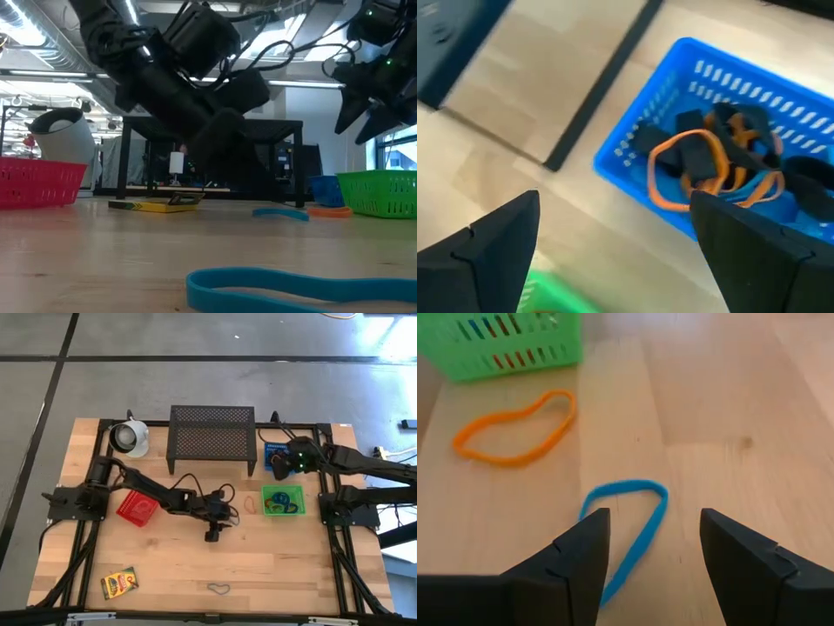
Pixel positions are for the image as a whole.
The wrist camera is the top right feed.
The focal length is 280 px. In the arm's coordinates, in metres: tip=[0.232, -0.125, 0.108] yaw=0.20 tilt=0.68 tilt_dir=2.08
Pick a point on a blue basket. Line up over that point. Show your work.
Blue basket: pixel (802, 113)
Going straight down, the gripper lands at: (642, 220)
Gap right in the image ≈ 0.108 m
Gap up in the image ≈ 0.063 m
Image right, in the arm's axes = (cos(yaw), sin(yaw)) = (cos(0.20), sin(0.20)) = (0.980, 0.199)
Image up, in the arm's axes = (-sin(yaw), cos(yaw)) = (-0.199, 0.980)
Move = gap right * image right + gap up * image up = 0.108 * (0.980, 0.199) + 0.063 * (-0.199, 0.980) = (0.093, 0.083) m
Goal = tip + move = (0.232, -0.125) + (0.093, 0.083) = (0.325, -0.042) m
Length of the move = sqrt(0.093^2 + 0.083^2) = 0.125 m
Lined up before moving (within 0.02 m)? 0.125 >= 0.02, so no
